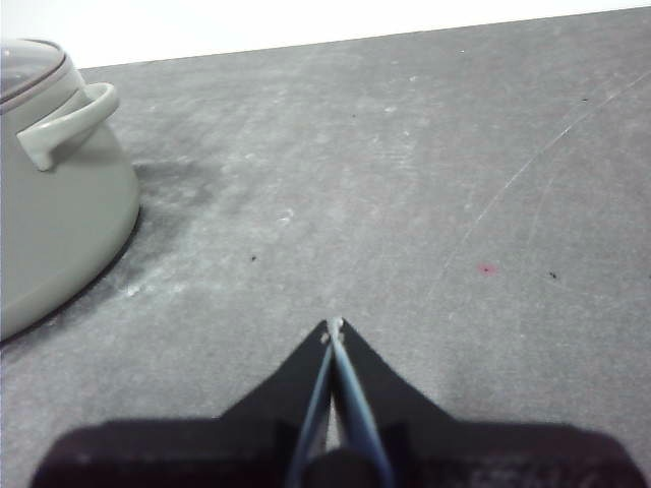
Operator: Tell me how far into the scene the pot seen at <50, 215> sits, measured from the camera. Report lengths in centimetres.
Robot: 27.6 centimetres
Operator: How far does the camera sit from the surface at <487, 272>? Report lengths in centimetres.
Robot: 28.0 centimetres
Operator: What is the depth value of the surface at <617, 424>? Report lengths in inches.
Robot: 7.8 inches
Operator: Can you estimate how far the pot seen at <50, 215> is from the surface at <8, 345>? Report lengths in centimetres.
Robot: 9.6 centimetres
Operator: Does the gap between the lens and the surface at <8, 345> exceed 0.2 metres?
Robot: yes
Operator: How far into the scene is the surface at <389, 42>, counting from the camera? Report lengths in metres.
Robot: 0.675 metres
